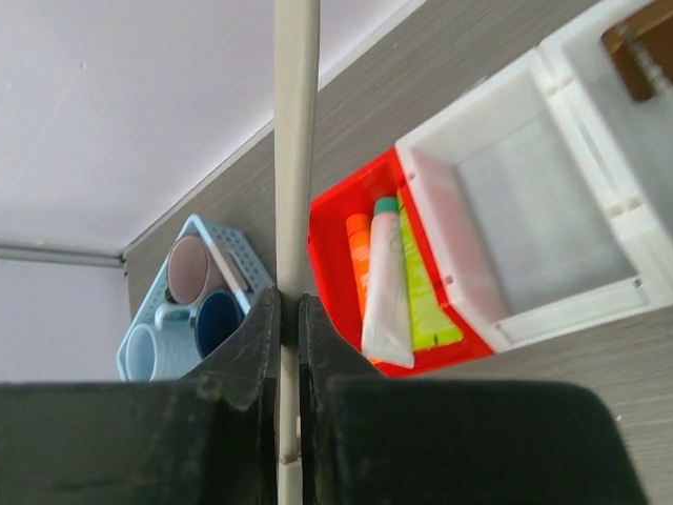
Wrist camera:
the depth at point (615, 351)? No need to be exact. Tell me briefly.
From the lens, point (615, 351) is about 34 cm away.
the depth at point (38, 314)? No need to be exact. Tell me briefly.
From the lens, point (38, 314) is about 80 cm away.
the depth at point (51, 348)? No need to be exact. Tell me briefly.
From the lens, point (51, 348) is about 79 cm away.
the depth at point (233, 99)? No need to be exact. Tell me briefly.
From the lens, point (233, 99) is about 58 cm away.
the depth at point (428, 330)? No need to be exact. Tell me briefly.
From the lens, point (428, 330) is about 38 cm away.
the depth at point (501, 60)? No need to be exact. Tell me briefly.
From the lens, point (501, 60) is about 42 cm away.
